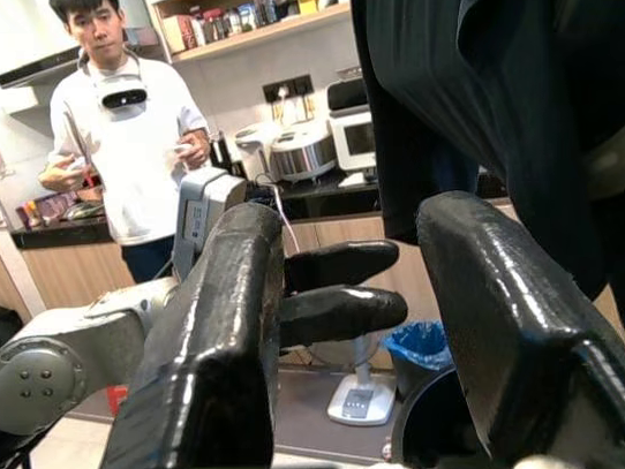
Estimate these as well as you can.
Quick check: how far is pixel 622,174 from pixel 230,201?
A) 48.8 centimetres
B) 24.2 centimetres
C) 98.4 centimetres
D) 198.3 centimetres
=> B
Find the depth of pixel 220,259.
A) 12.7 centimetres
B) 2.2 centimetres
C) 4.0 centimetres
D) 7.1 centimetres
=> D
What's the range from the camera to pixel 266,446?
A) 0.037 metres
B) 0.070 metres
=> B
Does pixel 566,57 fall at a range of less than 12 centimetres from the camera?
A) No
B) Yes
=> A
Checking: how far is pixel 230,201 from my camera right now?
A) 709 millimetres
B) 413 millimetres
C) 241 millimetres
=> C
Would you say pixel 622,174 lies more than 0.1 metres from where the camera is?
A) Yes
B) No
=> A
